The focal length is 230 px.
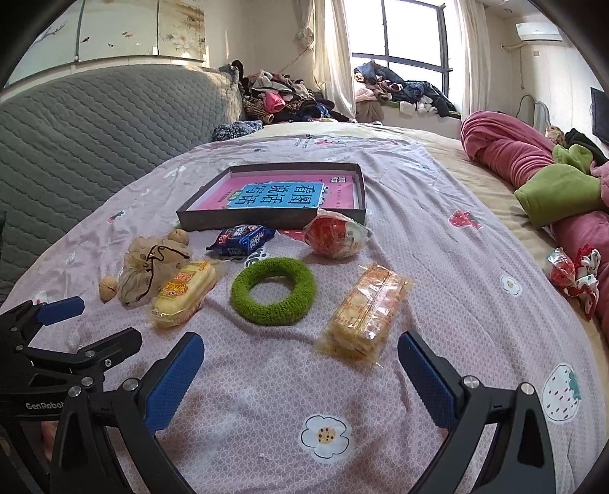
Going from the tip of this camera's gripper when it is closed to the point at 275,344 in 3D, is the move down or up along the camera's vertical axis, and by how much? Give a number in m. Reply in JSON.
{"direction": "down", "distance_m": 0.025}

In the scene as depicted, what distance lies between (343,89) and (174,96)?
1.920 meters

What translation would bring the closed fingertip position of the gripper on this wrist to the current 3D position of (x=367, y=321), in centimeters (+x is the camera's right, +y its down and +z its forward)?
(4.6, 0.3, 3.1)

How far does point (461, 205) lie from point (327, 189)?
0.895ft

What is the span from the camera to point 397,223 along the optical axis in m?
0.321

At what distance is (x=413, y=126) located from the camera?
7.364ft

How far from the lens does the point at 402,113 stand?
2.178m

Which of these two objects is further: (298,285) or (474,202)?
(474,202)

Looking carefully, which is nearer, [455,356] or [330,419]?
[330,419]

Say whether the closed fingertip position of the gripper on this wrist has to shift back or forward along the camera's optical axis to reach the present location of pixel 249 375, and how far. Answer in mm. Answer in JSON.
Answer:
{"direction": "forward", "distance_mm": 25}

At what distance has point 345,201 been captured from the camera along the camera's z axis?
0.386 metres

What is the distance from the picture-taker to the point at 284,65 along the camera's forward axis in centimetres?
192.7

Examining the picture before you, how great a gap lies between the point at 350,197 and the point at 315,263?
0.200 metres

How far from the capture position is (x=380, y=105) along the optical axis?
2.179 metres

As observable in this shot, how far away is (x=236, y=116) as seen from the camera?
56.84 inches

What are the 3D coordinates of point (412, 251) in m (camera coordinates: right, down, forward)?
(0.134, -0.017, 0.263)

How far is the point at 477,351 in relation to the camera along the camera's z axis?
148 mm

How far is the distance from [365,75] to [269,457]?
10.617ft

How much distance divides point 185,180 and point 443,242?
625 millimetres

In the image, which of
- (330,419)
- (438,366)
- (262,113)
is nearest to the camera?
(438,366)

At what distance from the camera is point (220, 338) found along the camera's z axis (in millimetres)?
179

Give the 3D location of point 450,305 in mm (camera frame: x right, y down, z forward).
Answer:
(143, 38, 191)

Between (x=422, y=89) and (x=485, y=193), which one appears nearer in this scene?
(x=485, y=193)

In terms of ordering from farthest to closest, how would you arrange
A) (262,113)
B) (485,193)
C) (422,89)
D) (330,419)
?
(422,89) → (262,113) → (485,193) → (330,419)

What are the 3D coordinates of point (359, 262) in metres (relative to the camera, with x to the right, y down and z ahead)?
(0.064, -0.004, 0.256)

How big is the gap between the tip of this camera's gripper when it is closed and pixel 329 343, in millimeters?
53

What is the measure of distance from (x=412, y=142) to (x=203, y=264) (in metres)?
0.977
